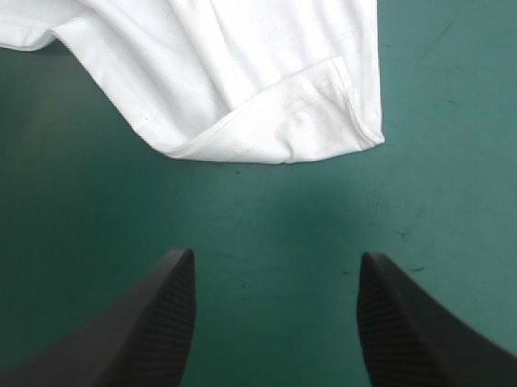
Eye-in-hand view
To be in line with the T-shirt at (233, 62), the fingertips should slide 2.6 cm left.
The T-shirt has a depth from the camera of 28.9 cm.
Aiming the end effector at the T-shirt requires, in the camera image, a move up.
